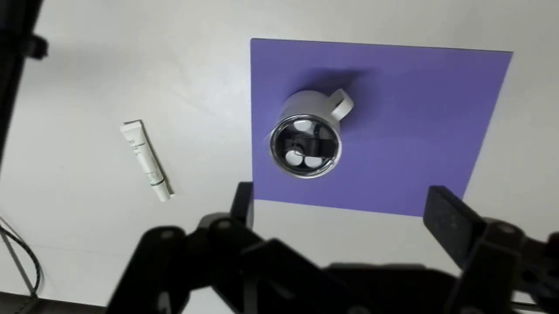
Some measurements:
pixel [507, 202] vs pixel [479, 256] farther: Pixel [507, 202].
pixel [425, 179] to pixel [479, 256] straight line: 43.2 cm.
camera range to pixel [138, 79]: 47.4 cm.
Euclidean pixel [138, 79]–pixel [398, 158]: 40.5 cm.
